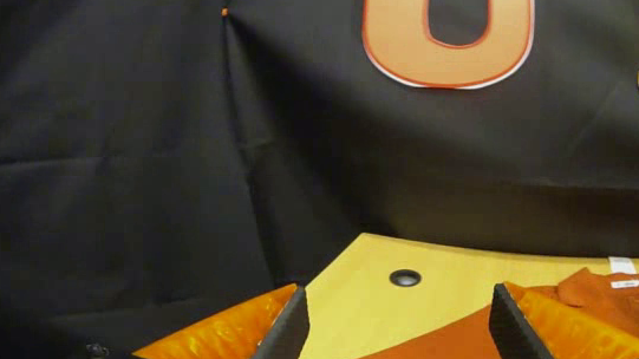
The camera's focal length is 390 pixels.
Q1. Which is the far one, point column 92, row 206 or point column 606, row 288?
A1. Point column 92, row 206.

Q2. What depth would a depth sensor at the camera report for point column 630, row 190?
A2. 45.2cm.

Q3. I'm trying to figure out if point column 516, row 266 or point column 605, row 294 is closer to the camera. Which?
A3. Point column 605, row 294.

